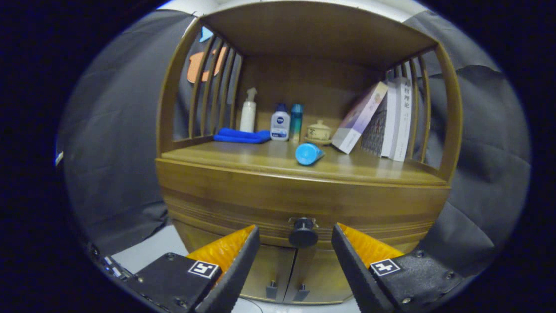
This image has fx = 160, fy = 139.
Quick check: the blue tube wider than 0.05 m? (yes/no) -> no
Which is farther away in this picture, the folded blue cloth or the countertop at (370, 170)? -> the folded blue cloth
At what distance from the camera does the dark round knob appear, in meters? -> about 0.184 m
What depth would a depth sensor at the camera report for the blue tube, in meters? -> about 0.228 m
Give me the depth of the ceramic jar. Measure in meters. -> about 0.458 m
